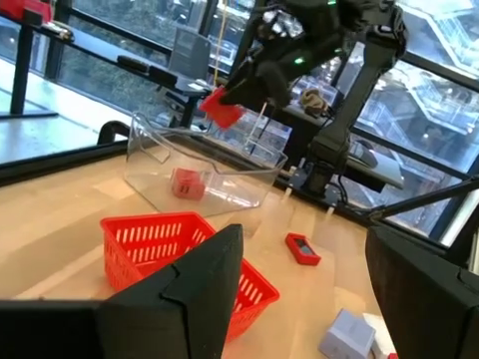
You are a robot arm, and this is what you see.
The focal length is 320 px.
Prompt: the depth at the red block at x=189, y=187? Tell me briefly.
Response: From the viewpoint of this photo, the red block at x=189, y=187 is 47.6 centimeters away.

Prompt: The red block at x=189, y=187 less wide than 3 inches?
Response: Yes.

